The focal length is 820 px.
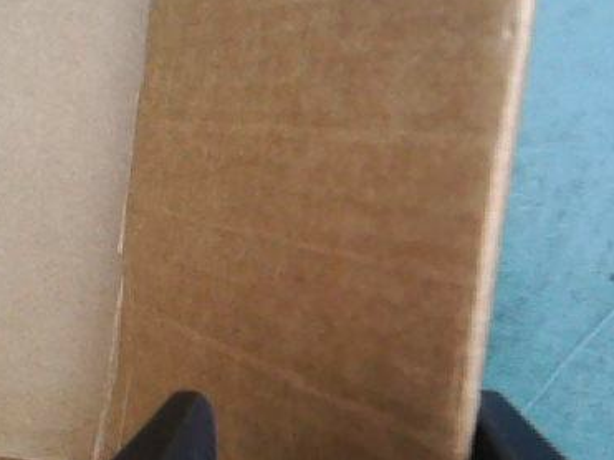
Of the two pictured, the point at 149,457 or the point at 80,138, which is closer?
the point at 149,457

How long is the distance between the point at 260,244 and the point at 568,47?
0.104 metres

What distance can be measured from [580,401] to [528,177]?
58mm

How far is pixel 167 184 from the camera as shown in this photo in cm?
17.8

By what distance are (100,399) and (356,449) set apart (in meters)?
0.111

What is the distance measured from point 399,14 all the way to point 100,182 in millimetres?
114

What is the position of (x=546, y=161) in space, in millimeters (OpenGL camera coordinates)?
(60, 17, -203)

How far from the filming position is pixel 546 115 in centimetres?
20.2

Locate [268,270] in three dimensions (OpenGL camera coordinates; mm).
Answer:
(-6, -7, -139)

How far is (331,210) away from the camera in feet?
0.413

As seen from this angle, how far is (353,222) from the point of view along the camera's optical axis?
0.398ft

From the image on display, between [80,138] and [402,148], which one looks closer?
[402,148]

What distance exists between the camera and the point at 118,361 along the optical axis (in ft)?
0.652

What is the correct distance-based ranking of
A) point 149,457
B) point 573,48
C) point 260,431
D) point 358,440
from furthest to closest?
point 573,48
point 260,431
point 358,440
point 149,457

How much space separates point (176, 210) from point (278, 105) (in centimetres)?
4.3

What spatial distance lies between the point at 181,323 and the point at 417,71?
0.079 m

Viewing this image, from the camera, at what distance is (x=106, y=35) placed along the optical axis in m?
0.206

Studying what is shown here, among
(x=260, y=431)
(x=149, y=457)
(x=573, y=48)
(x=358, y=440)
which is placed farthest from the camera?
(x=573, y=48)

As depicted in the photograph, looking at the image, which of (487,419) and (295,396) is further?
(295,396)

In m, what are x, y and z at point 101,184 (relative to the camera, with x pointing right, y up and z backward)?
(-0.052, 0.012, -0.208)

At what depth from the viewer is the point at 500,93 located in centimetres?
10.1

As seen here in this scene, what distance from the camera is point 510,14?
10.1 centimetres

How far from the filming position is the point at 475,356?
0.103 metres
